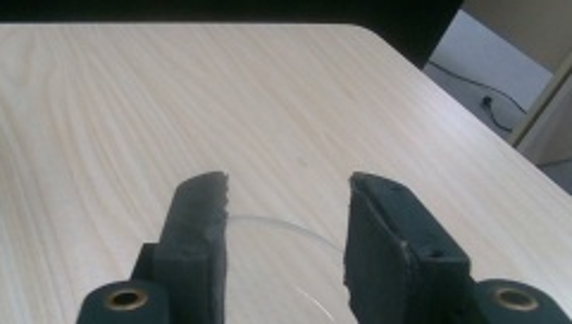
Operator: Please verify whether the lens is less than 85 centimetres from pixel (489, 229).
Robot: Yep
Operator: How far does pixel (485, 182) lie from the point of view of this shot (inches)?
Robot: 15.3 inches
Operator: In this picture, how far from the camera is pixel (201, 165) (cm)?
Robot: 30.8 centimetres
